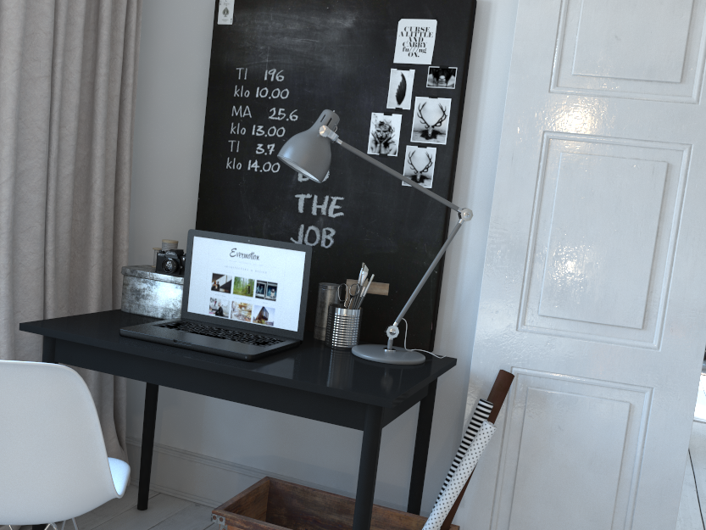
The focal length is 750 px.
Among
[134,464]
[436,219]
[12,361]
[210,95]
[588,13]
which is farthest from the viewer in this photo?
[134,464]

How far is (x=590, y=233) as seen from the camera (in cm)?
223

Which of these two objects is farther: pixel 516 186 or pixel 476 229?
pixel 476 229

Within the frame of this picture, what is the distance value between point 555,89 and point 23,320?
71.8 inches

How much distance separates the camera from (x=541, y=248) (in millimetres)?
2271

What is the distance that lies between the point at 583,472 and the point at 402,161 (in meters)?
1.14

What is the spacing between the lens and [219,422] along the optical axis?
288 centimetres

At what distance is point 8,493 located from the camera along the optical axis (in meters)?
1.62

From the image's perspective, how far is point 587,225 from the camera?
2230 mm

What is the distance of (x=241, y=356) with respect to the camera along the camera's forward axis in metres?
2.03

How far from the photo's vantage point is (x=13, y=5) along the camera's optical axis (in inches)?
88.8

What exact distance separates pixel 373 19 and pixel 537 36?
58cm

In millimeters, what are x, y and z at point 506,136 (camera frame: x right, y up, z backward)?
(461, 387, -2267)

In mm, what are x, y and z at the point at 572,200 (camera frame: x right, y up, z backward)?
(654, 191, -2237)

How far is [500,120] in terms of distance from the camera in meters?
2.45

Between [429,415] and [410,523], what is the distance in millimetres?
332

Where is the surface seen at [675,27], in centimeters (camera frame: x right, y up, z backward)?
(92, 67, -215)

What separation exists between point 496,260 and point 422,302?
0.32 metres

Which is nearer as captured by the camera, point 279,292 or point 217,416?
point 279,292

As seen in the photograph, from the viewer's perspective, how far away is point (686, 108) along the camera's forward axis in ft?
7.07

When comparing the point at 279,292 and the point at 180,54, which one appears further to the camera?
the point at 180,54

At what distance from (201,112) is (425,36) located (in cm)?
91

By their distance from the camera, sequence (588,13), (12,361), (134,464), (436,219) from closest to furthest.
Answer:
(12,361) < (588,13) < (436,219) < (134,464)
